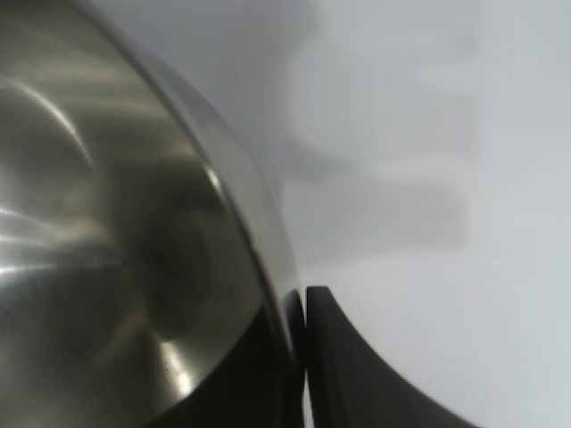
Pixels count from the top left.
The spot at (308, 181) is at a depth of 17.3 centimeters.
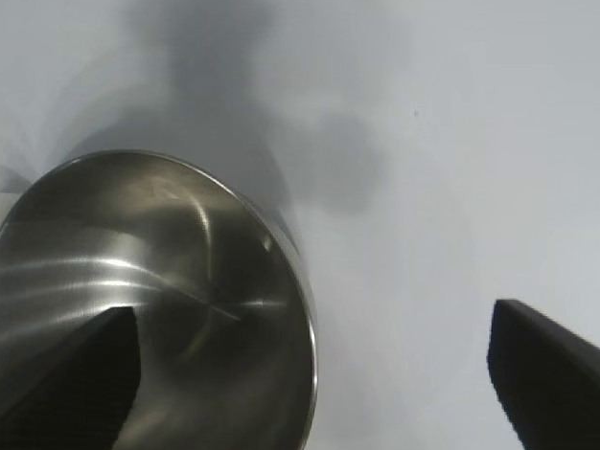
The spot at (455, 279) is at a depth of 27.1 centimeters.
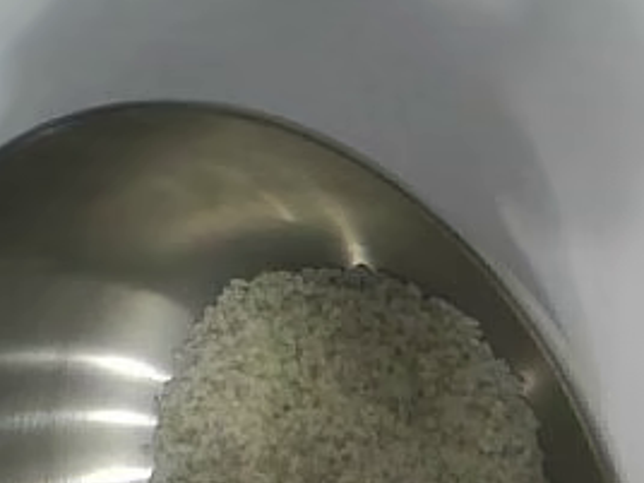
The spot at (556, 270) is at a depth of 28.7 centimeters.
